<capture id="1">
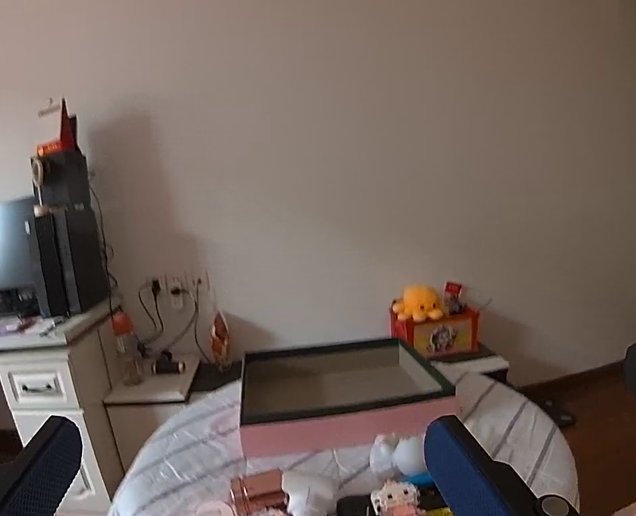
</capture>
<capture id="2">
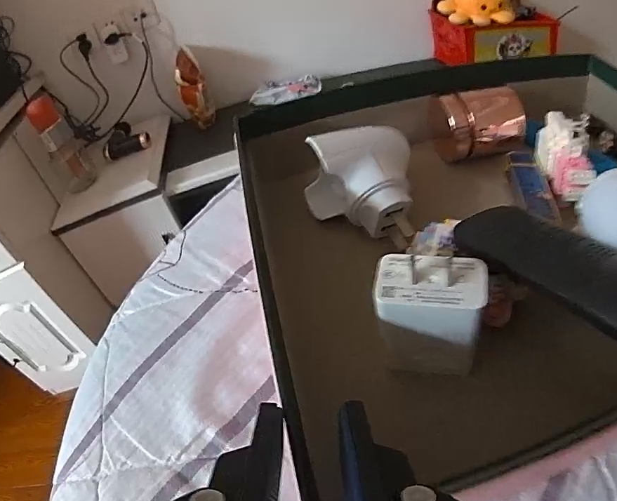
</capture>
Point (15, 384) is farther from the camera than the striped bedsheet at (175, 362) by 0.94 m.
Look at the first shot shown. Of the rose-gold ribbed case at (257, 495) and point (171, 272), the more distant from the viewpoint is point (171, 272).
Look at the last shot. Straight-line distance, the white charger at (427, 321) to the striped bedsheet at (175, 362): 0.13 m.
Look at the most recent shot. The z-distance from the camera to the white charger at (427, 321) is 0.15 m.
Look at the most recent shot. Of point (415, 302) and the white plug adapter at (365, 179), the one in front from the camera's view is point (415, 302).
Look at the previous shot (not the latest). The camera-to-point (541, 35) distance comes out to 1.70 m.
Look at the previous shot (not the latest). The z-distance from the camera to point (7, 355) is 0.98 m.
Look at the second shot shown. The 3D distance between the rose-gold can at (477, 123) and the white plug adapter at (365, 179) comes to 0.09 m.
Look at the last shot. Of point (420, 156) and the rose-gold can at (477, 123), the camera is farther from point (420, 156).
